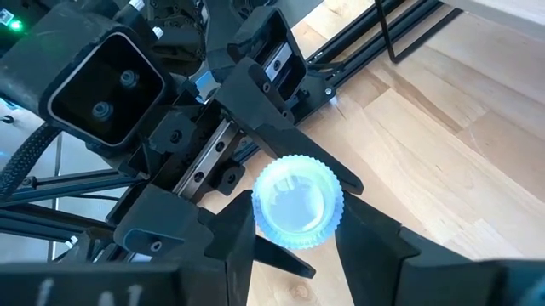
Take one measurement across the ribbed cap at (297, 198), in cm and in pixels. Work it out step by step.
Physical span ≈ 3.1 cm
Endpoints: (297, 155), (297, 249)
Span in pixels = 249 - 155 = 94 px
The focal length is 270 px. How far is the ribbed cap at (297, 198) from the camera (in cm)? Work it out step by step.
Depth = focal length * physical span / span in pixels = 270 * 3.1 / 94 = 8.9 cm
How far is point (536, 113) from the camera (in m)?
0.279
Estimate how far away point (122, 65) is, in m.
0.120
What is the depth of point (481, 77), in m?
0.321
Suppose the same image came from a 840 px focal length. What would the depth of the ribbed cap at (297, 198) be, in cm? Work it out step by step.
Depth = focal length * physical span / span in pixels = 840 * 3.1 / 94 = 27.7 cm
